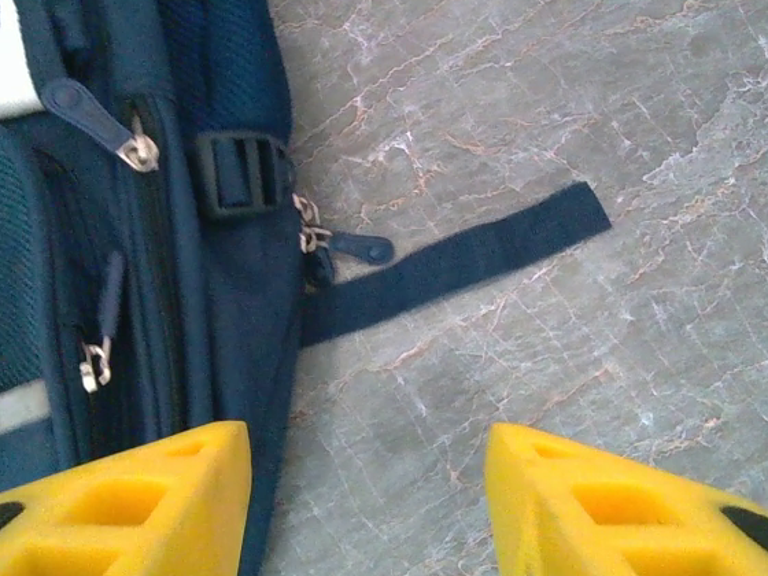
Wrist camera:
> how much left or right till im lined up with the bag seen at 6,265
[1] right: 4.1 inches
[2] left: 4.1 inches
[2] left: 4.1 inches
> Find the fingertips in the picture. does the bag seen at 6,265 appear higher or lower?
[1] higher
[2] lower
[1] higher
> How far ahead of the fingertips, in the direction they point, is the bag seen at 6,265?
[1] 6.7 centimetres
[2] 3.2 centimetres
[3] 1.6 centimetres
[1] 6.7 centimetres
